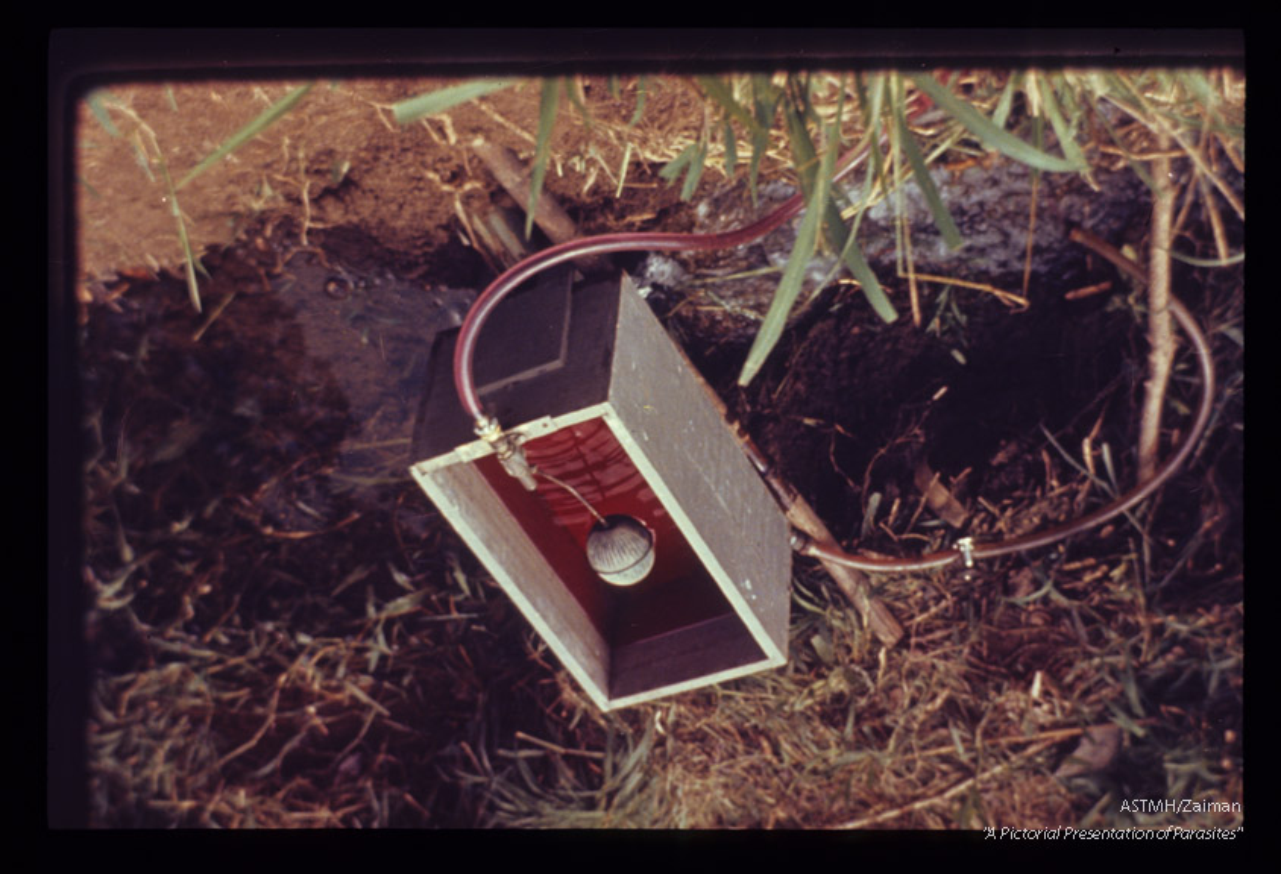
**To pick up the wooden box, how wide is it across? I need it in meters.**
0.201 meters

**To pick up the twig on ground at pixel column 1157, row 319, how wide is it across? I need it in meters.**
0.016 meters

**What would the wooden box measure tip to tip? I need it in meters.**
0.317 meters

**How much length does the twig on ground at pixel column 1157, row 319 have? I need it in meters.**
0.245 meters

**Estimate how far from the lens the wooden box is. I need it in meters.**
0.871 meters

